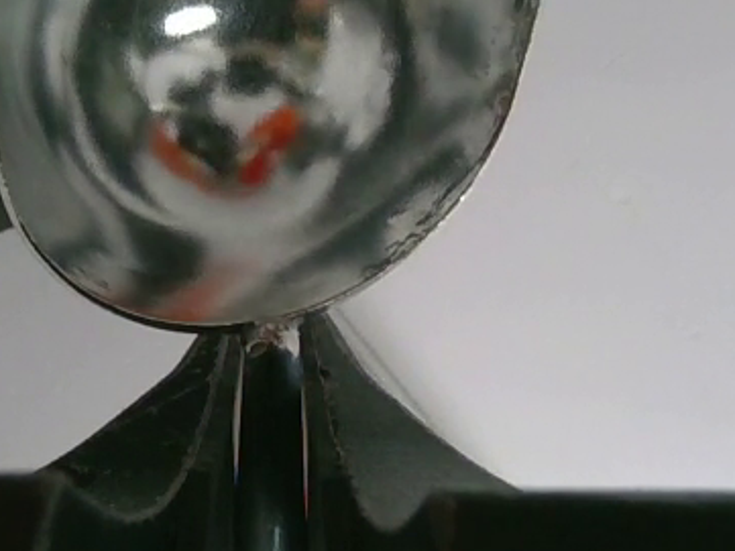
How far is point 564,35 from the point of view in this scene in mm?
406

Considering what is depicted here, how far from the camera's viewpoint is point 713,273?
1.428 ft

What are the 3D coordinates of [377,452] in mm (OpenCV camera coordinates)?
(1, 17, 81)

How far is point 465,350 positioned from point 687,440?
15.7 cm

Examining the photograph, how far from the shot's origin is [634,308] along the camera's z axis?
1.580ft

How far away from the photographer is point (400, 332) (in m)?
0.64

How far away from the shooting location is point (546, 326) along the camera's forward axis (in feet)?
1.75

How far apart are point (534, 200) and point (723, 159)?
11.3cm

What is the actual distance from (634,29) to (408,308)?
286 mm

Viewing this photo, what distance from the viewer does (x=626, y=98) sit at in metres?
0.41

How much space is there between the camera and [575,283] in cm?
49.7

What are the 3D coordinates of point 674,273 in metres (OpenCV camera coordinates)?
(0.166, -0.002, 0.450)

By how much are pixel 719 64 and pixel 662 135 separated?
0.05 m

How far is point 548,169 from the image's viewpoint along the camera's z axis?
1.515ft

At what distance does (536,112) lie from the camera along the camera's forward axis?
1.456 feet

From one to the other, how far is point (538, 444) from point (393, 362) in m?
0.13

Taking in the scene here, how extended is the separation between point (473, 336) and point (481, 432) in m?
0.10

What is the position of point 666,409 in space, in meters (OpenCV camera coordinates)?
(0.182, 0.081, 0.511)
